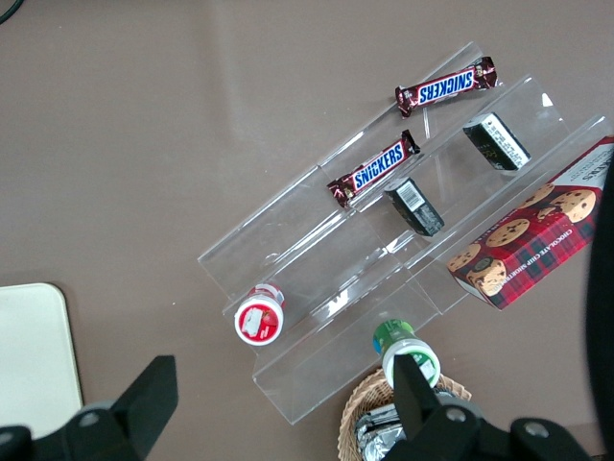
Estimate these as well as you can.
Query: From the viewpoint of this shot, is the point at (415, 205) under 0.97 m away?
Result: Yep
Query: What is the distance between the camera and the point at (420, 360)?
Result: 0.360 m
